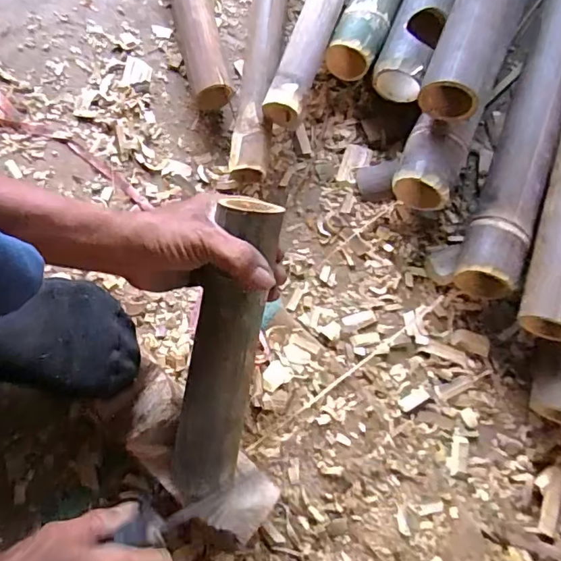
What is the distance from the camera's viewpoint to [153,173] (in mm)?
589

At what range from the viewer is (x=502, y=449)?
601mm

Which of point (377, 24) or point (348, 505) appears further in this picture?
point (377, 24)

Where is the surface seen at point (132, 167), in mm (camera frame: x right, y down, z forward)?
(-182, -138, 584)

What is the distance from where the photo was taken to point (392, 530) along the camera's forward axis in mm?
554

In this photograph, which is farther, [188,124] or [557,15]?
[557,15]

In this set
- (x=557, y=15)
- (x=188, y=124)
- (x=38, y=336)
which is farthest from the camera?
(x=557, y=15)

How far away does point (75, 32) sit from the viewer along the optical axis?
1.974 feet

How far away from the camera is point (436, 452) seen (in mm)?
583

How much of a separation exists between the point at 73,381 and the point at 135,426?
0.072 meters

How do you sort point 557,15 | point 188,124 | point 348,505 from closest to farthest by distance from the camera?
point 348,505, point 188,124, point 557,15

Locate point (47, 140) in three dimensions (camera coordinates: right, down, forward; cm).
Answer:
(-28.7, -17.2, 56.7)

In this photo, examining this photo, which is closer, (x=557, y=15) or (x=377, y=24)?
(x=377, y=24)

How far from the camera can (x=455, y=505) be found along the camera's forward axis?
56.8cm

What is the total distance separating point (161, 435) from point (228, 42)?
498mm

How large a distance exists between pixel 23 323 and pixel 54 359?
0.045 meters

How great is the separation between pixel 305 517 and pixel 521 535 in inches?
8.20

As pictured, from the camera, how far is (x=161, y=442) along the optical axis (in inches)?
19.32

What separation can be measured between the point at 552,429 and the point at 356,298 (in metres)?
0.232

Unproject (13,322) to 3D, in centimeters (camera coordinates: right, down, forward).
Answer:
(-25.0, 3.9, 44.7)

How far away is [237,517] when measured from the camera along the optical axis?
47.5cm

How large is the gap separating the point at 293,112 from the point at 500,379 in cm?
36.8

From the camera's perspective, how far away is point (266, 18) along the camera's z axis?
612 mm
